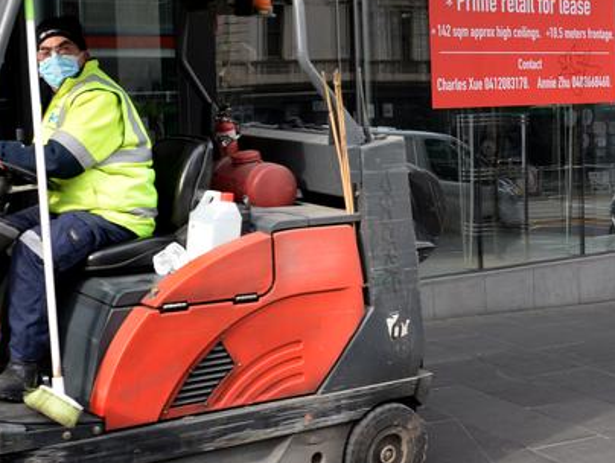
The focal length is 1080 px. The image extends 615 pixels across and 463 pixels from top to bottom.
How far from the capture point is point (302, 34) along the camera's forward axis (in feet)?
16.4

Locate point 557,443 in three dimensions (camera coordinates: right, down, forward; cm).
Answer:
(142, 121, 623)

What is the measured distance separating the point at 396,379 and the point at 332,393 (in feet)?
1.25

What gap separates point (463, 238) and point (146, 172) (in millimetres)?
6118

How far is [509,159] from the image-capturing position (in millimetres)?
10766

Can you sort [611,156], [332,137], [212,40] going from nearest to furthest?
[332,137], [212,40], [611,156]

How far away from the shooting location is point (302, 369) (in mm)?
4827

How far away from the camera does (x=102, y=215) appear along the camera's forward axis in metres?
4.55

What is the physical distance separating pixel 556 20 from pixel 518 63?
727 mm

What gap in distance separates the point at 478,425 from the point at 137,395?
2861 millimetres

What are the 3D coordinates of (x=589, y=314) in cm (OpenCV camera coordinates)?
(272, 80, 1055)

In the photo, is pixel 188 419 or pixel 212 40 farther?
pixel 212 40

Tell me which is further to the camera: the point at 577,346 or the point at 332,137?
the point at 577,346

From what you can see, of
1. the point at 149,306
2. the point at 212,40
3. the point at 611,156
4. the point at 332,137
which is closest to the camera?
the point at 149,306

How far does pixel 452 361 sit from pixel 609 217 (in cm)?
422

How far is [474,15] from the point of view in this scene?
34.1 ft

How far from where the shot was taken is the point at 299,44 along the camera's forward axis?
5.03 meters

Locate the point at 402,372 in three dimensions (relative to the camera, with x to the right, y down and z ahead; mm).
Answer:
(450, 668, 5155)

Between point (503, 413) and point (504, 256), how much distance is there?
4.07 metres

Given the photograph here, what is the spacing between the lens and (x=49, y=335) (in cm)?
432

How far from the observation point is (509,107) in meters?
10.7

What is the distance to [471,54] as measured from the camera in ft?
34.0

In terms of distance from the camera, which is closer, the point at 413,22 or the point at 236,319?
the point at 236,319
